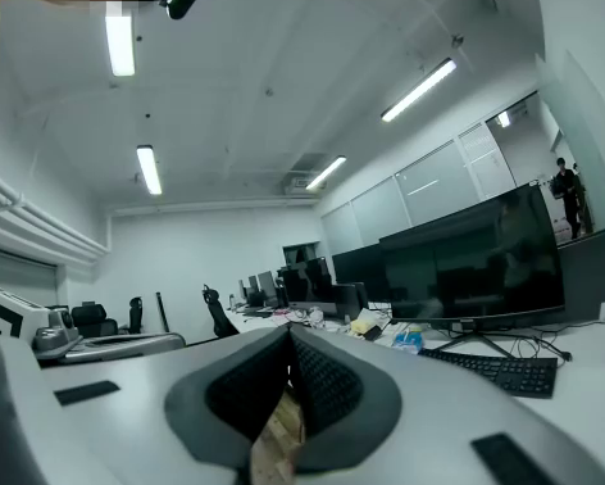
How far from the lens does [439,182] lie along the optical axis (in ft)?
8.420

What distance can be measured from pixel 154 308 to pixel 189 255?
1237 millimetres

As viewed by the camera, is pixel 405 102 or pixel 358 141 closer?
pixel 405 102

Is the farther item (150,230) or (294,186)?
(294,186)

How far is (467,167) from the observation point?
2167mm

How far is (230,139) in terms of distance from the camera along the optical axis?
276.0 cm

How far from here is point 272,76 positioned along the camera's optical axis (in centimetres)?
198.8

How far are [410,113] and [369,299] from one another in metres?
3.174

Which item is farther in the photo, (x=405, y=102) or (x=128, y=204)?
(x=128, y=204)

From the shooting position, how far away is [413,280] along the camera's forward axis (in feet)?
2.267

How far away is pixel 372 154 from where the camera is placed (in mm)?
3454

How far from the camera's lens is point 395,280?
759 millimetres

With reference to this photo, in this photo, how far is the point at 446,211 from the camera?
255.2 cm

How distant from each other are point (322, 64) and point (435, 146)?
2.058m

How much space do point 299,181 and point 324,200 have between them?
900mm

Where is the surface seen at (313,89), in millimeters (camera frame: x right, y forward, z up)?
(187, 2394, 2276)

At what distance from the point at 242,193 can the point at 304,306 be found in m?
3.570

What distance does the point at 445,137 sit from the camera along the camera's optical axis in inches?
90.93

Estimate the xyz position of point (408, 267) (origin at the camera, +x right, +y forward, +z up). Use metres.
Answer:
(0.414, 0.709, -0.101)

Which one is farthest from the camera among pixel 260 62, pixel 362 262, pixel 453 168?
pixel 453 168

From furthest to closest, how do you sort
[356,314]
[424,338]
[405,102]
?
1. [405,102]
2. [356,314]
3. [424,338]

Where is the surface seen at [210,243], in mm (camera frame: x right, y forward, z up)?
(-1933, 3834, -29)

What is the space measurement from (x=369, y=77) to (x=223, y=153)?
279.8cm
